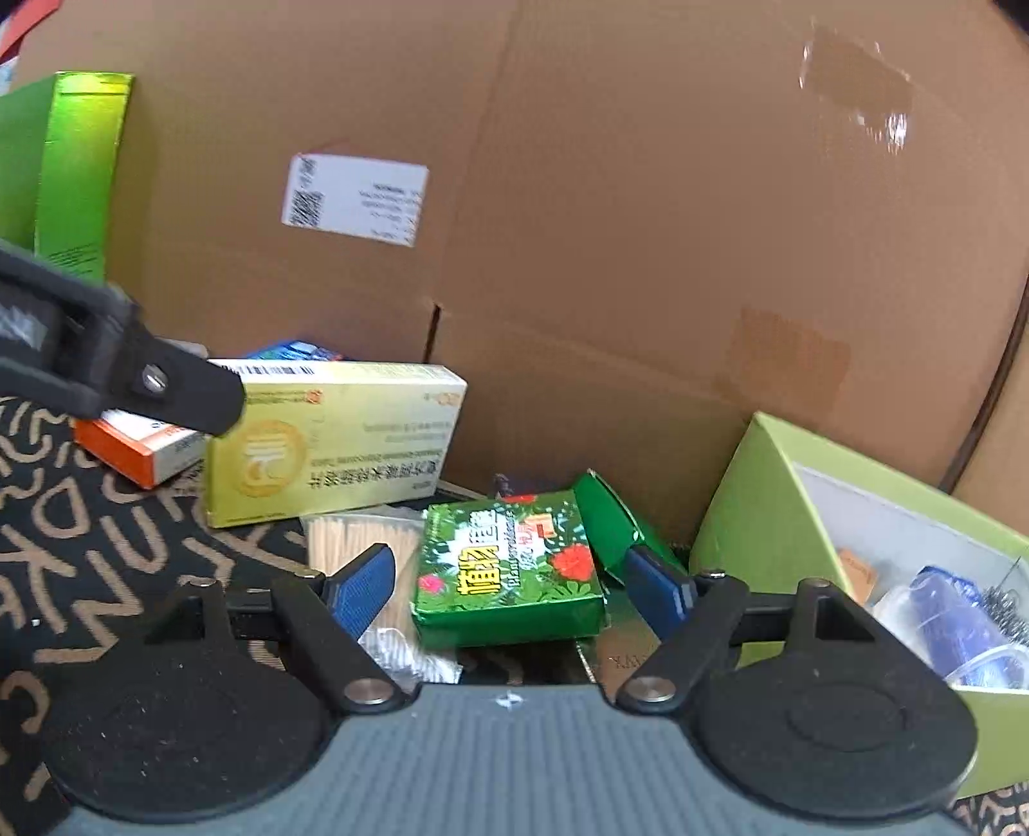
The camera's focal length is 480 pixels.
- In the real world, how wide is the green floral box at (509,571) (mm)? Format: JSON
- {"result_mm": 60}
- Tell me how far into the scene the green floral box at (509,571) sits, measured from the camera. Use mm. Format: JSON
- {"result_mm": 156}
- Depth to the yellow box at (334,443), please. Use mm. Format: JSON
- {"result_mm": 188}
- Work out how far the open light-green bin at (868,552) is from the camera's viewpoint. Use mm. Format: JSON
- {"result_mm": 231}
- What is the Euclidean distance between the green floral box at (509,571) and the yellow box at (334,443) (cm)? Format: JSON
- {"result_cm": 8.9}
